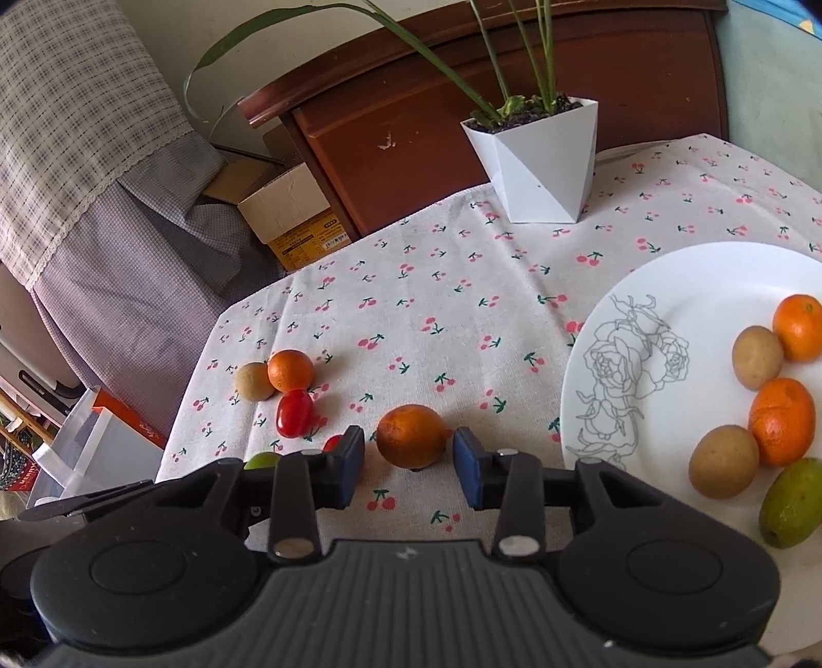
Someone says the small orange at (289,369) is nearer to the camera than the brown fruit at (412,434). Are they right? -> no
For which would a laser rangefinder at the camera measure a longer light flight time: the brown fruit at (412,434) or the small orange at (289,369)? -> the small orange
